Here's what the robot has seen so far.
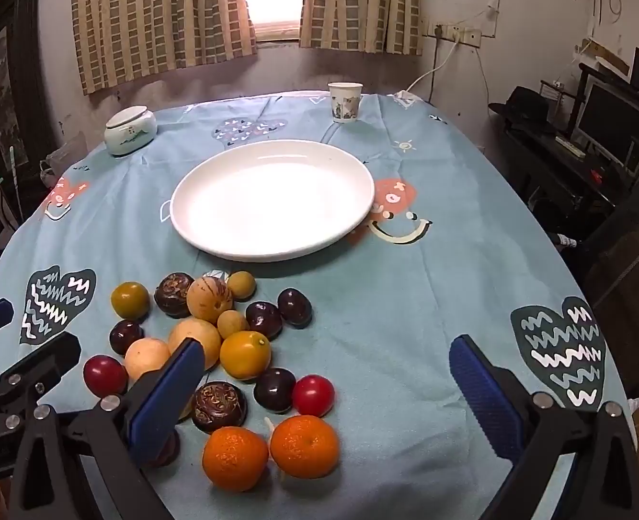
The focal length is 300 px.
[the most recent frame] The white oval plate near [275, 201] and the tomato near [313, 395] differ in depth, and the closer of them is the tomato.
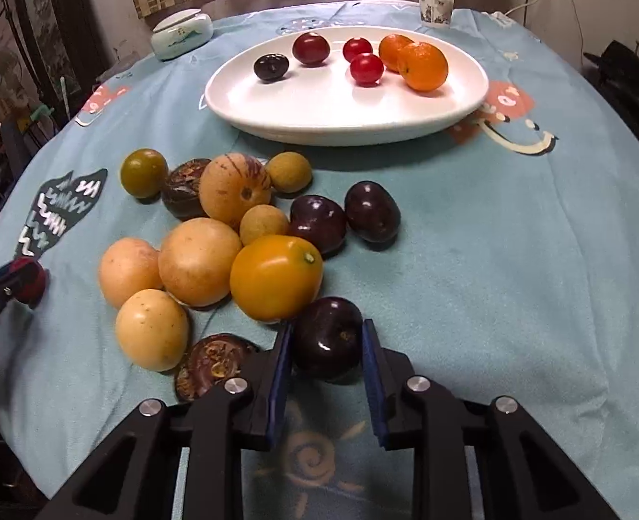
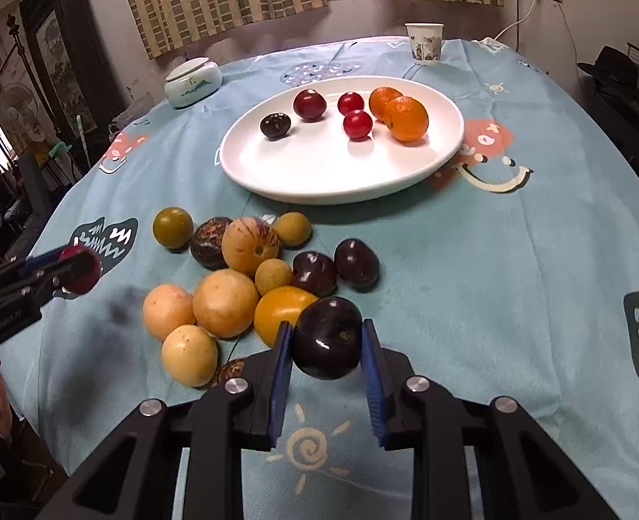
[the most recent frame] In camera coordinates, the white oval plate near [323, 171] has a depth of 27.0 centimeters.
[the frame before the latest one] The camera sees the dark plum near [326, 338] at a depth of 10.7 centimeters.
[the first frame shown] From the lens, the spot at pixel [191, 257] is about 31.4 centimeters away.
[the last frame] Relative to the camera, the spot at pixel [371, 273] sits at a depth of 18.1 centimeters.
